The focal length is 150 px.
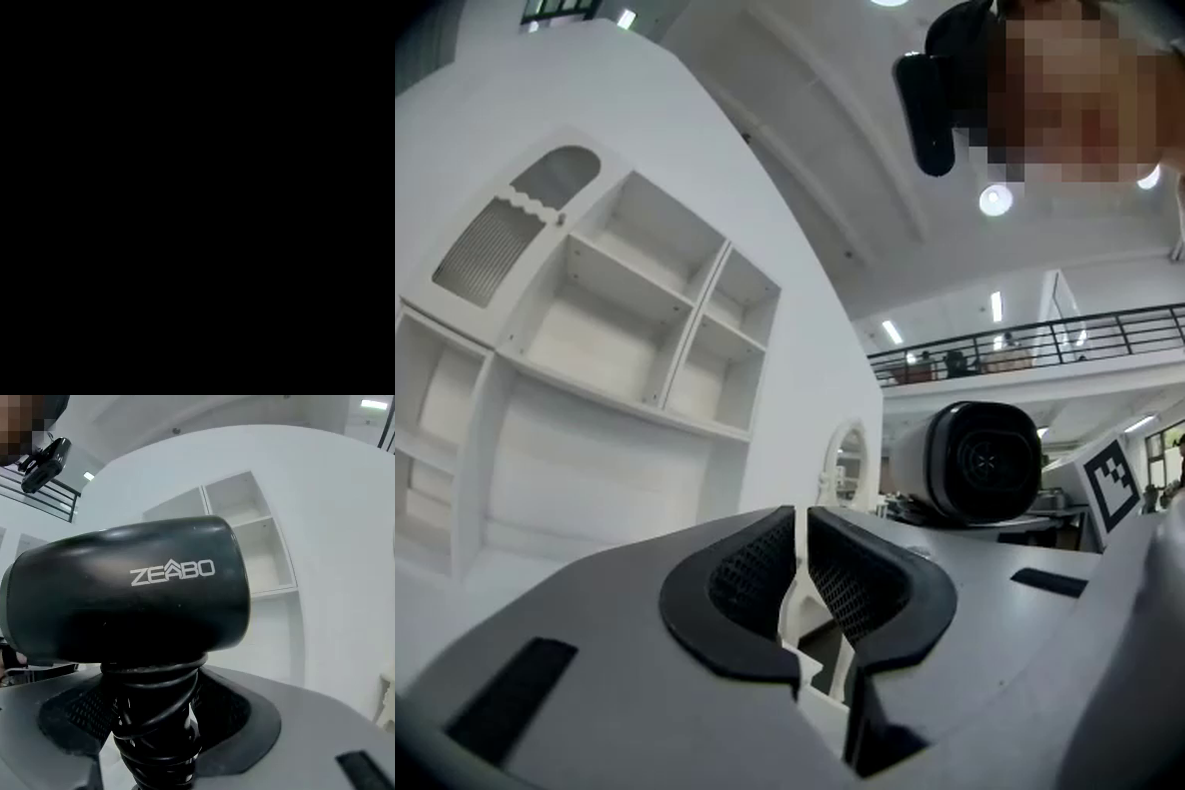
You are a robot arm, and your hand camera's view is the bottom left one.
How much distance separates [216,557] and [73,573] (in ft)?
0.243

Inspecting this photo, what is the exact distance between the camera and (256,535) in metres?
0.758

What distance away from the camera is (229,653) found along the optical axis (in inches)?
32.49

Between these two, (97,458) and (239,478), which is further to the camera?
(97,458)

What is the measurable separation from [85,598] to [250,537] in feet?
2.743

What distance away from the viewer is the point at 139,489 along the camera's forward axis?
1.262 m

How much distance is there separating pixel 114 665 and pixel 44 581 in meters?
0.063

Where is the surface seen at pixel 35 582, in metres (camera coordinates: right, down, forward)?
(-0.087, -0.006, 0.053)

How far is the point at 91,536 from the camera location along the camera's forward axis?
6.9cm

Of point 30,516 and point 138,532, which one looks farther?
point 30,516

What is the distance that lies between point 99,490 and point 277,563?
2373 mm

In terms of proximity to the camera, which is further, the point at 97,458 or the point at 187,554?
the point at 97,458

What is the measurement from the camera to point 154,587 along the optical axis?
6.8 centimetres

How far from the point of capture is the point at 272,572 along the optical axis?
0.809 m

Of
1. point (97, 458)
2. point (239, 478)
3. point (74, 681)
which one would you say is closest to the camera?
point (74, 681)

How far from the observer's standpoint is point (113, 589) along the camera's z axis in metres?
0.064

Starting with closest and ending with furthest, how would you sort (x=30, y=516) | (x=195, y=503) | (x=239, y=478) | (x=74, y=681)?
(x=74, y=681) → (x=239, y=478) → (x=195, y=503) → (x=30, y=516)

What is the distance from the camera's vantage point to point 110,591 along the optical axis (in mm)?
63

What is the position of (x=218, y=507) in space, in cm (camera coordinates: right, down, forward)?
(15.3, -54.4, 92.6)

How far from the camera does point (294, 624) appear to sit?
25.48 inches

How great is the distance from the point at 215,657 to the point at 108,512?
1795 millimetres

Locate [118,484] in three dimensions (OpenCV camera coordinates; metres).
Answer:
(-0.889, -1.342, 1.438)

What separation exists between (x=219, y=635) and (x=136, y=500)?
1593 mm
